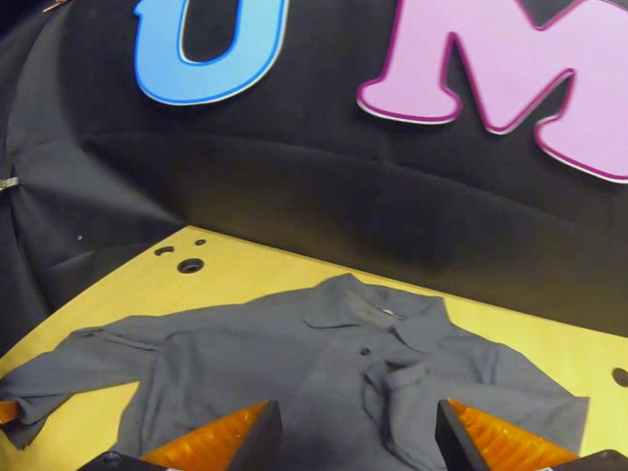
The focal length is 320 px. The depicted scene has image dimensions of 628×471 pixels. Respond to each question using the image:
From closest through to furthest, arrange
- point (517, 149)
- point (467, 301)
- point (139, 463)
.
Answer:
1. point (139, 463)
2. point (517, 149)
3. point (467, 301)

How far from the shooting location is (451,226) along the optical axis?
41.5 centimetres

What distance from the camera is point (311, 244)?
576mm

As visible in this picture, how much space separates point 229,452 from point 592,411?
0.503 meters

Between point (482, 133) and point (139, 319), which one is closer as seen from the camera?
point (482, 133)

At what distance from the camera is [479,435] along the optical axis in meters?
0.083

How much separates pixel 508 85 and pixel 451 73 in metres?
0.064

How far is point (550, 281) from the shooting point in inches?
15.69

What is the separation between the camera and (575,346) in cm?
38.0

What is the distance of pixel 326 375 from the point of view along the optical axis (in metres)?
0.353

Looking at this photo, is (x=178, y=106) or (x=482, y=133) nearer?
(x=482, y=133)

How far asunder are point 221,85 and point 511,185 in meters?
0.413

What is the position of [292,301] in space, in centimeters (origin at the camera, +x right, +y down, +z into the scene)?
(-3.6, 11.7, 48.2)

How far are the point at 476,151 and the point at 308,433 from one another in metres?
0.409

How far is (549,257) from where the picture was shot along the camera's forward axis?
372 mm

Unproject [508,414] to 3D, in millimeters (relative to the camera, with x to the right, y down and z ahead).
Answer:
(233, 244, 266)

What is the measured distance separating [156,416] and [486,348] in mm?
450

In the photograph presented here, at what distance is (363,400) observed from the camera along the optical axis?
0.312 m

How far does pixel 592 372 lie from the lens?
31.5cm

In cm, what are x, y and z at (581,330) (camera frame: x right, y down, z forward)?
(52.0, 19.4, 41.8)

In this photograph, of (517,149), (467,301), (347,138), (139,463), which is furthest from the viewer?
(467,301)

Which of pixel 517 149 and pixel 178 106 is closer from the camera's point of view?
pixel 517 149

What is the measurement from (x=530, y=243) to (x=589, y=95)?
25.9cm
